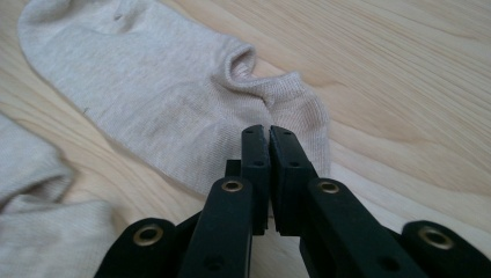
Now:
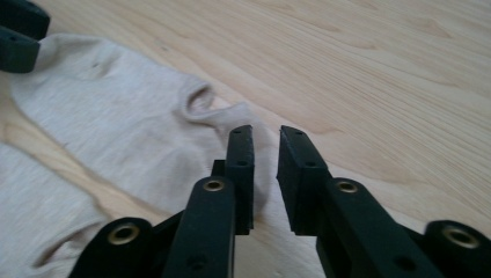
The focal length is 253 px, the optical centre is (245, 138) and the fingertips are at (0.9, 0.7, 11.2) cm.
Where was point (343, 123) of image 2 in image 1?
[345, 76]
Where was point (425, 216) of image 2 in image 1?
[432, 177]
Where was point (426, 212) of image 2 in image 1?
[433, 173]
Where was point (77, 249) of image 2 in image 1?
[33, 203]
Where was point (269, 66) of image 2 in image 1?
[264, 12]
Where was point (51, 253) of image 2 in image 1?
[3, 205]
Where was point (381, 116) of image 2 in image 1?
[389, 70]
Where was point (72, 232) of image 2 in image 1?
[28, 184]
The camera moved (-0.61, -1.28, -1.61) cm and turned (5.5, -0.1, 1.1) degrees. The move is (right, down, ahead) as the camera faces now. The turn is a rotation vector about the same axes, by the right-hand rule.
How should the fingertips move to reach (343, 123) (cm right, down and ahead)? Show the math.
Same point in image 1: (345, 76)
Lens distortion: small
Without the rotation = (345, 76) rotated by (-5.5, 0.1, -1.1) degrees = (343, 99)
Shift in y = 99 - 123 = -24 px
Pixels from centre = 99 - 138 = -39 px
Depth = (focal length · move down - pixels from centre · move ahead) / shift = (253 · (-1.28) - (-39) · (-1.61)) / (-24) = (-323.84 - 62.79) / (-24) = -386.63 / (-24) = 16.1 cm
Right of the camera = (x - centre x) · depth / focal length = (343 - 245) · 16.1 / 253 = 6.2 cm
Down from the camera = (y - centre y) · depth / focal length = (123 - 138) · 16.1 / 253 = -1.0 cm
From the fingertips = (right, down, depth) - fingertips = (6.2, -1.0, 16.1) - (0.9, 0.7, 11.2) = (5.3, -1.7, 4.9) cm
Between the fingers? no
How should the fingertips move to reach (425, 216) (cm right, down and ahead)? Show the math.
Same point in image 1: (432, 177)
Lens distortion: small
Without the rotation = (432, 177) rotated by (-5.5, 0.1, -1.1) degrees = (437, 199)
Shift in y = 199 - 216 = -17 px
Pixels from centre = 199 - 138 = 61 px
Depth = (focal length · move down - pixels from centre · move ahead) / shift = (253 · (-1.28) - 61 · (-1.61)) / (-17) = (-323.84 - (-98.21)) / (-17) = -225.63 / (-17) = 13.3 cm
Right of the camera = (x - centre x) · depth / focal length = (425 - 245) · 13.3 / 253 = 9.5 cm
Down from the camera = (y - centre y) · depth / focal length = (216 - 138) · 13.3 / 253 = 4.1 cm
From the fingertips = (right, down, depth) - fingertips = (9.5, 4.1, 13.3) - (0.9, 0.7, 11.2) = (8.6, 3.4, 2.1) cm
Between the fingers? no
